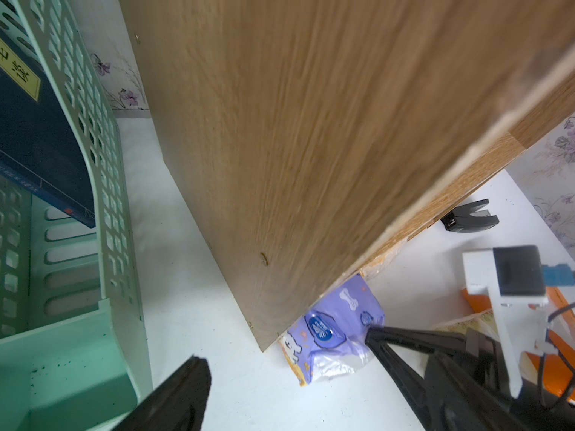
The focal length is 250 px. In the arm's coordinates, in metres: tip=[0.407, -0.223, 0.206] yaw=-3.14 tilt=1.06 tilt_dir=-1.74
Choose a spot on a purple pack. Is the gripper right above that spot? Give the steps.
Purple pack: at (322, 343)
Going straight down, the gripper lands at: (261, 384)
Error right in the image ~ 0.042 m
Error up in the image ~ 0.027 m
Image right, in the arm's axes = (cos(yaw), sin(yaw)) = (cos(-3.14), sin(-3.14)) = (-1.000, -0.002)
Image up, in the arm's axes = (-sin(yaw), cos(yaw)) = (0.002, -1.000)
Move = error right * image right + error up * image up = 0.042 * (-1.000, -0.002) + 0.027 * (0.002, -1.000) = (-0.042, -0.027) m
New position = tip + move = (0.407, -0.223) + (-0.042, -0.027) = (0.365, -0.250) m
Distance to move = sqrt((-0.042)**2 + (-0.027)**2) = 0.050 m
Lined up (within 0.02 m)? 0.050 >= 0.02, so no
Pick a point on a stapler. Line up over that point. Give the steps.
Stapler: at (465, 219)
Going straight down, the gripper lands at: (261, 384)
Error right in the image ~ 0.314 m
Error up in the image ~ 0.228 m
Image right, in the arm's axes = (cos(yaw), sin(yaw)) = (cos(-3.14), sin(-3.14)) = (-1.000, -0.002)
Image up, in the arm's axes = (-sin(yaw), cos(yaw)) = (0.002, -1.000)
Move = error right * image right + error up * image up = 0.314 * (-1.000, -0.002) + 0.228 * (0.002, -1.000) = (-0.314, -0.229) m
New position = tip + move = (0.407, -0.223) + (-0.314, -0.229) = (0.093, -0.452) m
Distance to move = sqrt((-0.314)**2 + (-0.229)**2) = 0.389 m
Lined up already (within 0.02 m)? 0.389 >= 0.02, so no
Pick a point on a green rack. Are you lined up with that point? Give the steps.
Green rack: at (56, 366)
Going straight down, the gripper lands at: (261, 384)
Error right in the image ~ -0.174 m
Error up in the image ~ 0.009 m
Image right, in the arm's axes = (cos(yaw), sin(yaw)) = (cos(-3.14), sin(-3.14)) = (-1.000, -0.002)
Image up, in the arm's axes = (-sin(yaw), cos(yaw)) = (0.002, -1.000)
Move = error right * image right + error up * image up = -0.174 * (-1.000, -0.002) + 0.009 * (0.002, -1.000) = (0.174, -0.009) m
New position = tip + move = (0.407, -0.223) + (0.174, -0.009) = (0.581, -0.232) m
Distance to move = sqrt(0.174**2 + (-0.009)**2) = 0.174 m
Lined up (within 0.02 m)? 0.174 >= 0.02, so no
